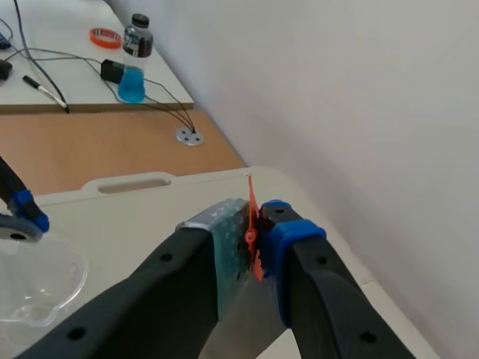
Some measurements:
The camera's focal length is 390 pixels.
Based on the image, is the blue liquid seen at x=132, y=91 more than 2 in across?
Yes
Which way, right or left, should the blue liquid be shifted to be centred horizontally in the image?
Right
